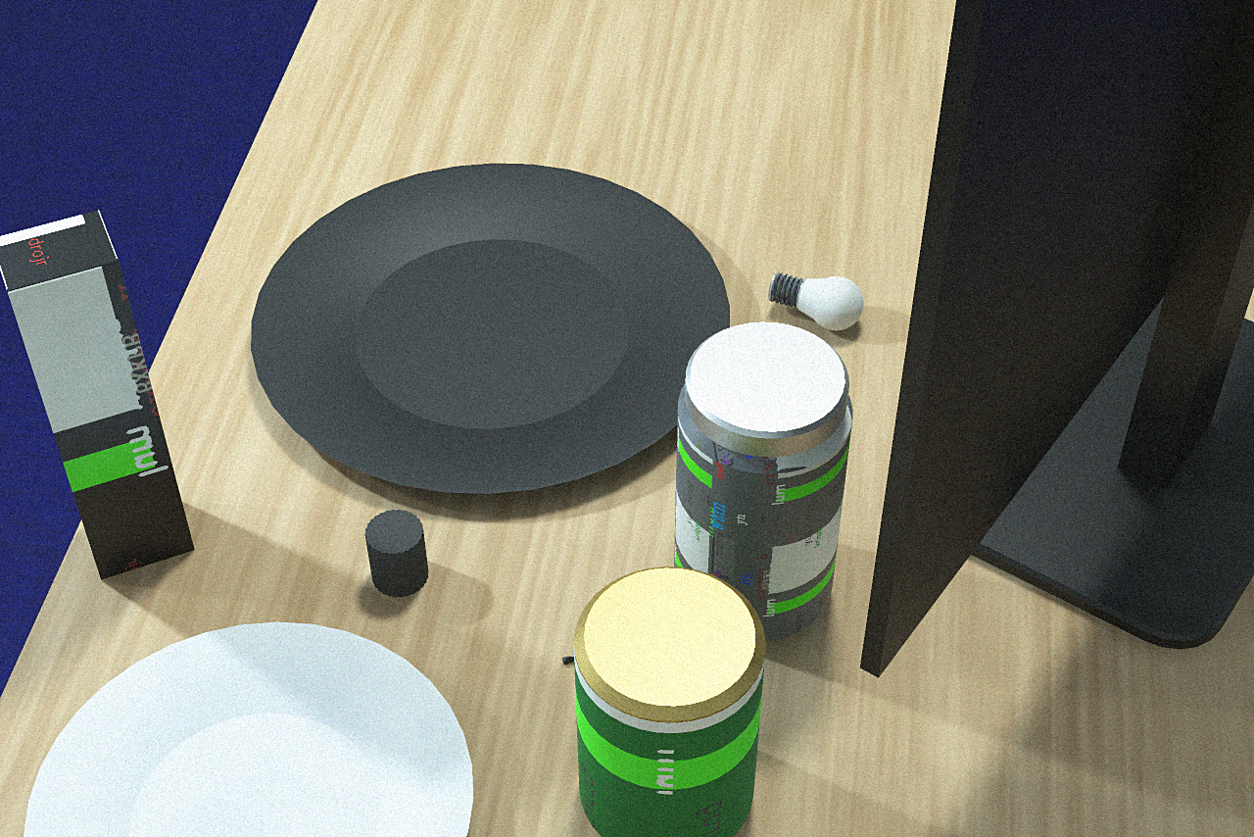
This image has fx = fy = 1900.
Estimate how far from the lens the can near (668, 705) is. 0.707 m
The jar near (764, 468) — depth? 0.774 m
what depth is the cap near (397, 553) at 0.859 m
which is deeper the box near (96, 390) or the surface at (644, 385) the surface at (644, 385)
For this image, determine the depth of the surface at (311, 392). 0.957 m
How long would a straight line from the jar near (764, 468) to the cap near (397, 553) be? 0.186 m
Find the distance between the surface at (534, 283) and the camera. 1.024 m
